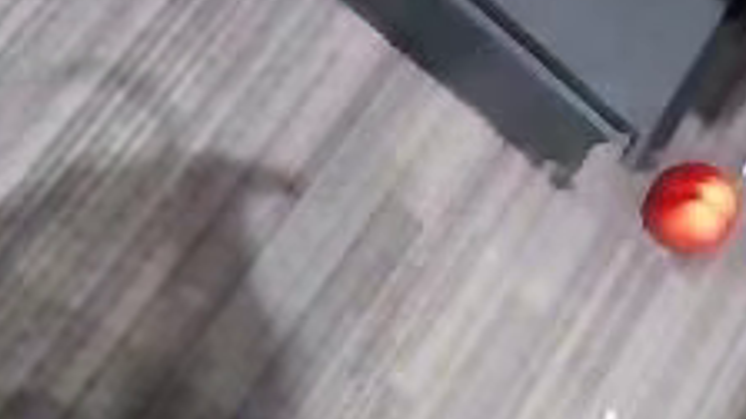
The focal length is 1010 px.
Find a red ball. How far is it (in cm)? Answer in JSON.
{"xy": [691, 207], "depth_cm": 67.2}
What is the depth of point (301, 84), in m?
0.616
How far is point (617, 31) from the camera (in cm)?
54.8
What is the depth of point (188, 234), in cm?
58.8
